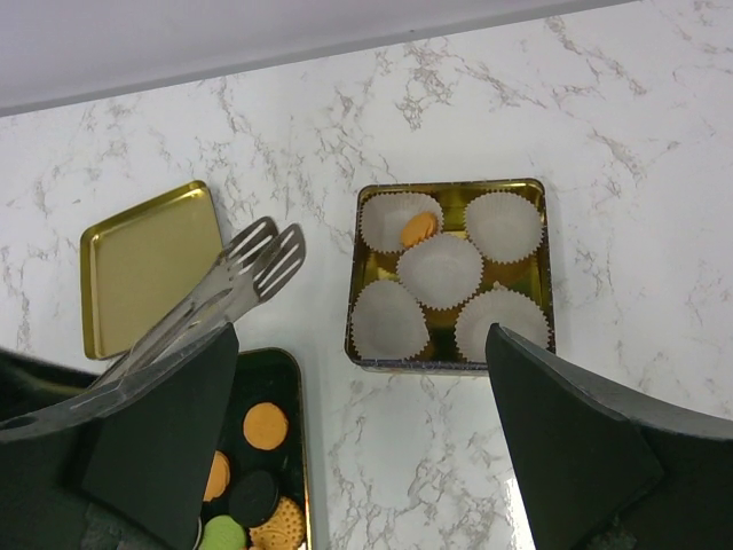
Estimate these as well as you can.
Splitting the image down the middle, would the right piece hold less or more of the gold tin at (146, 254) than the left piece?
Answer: less
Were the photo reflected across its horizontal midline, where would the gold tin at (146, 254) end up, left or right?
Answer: left
